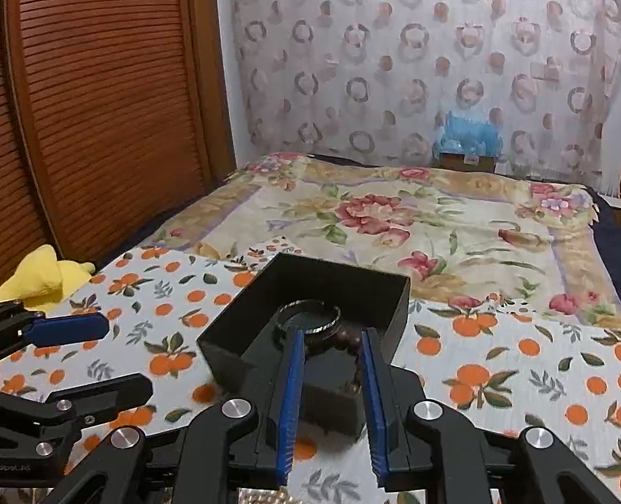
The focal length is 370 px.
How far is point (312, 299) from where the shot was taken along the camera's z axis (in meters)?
0.351

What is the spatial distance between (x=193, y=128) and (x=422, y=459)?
1.423 meters

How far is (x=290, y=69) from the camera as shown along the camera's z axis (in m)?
2.030

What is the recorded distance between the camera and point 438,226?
1.036 meters

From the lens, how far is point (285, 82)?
6.851 ft

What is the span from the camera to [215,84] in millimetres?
2087

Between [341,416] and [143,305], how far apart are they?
27.7 cm

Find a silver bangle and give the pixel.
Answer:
(307, 315)

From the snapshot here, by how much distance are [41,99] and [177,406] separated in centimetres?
88.7

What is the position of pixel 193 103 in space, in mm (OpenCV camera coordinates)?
(-453, -565, 1269)

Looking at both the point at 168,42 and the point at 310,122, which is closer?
the point at 168,42

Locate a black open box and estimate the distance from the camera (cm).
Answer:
(239, 342), 30.9 cm

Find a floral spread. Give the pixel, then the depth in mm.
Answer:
(393, 217), 1111 mm

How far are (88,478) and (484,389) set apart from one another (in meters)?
0.279

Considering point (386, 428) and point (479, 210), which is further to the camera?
point (479, 210)

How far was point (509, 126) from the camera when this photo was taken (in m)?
1.722

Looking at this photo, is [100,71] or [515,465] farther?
[100,71]

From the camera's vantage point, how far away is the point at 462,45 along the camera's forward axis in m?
1.618

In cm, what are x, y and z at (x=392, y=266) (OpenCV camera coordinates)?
(20.0, 3.6, 88.0)

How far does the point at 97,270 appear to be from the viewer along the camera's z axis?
88.9 centimetres
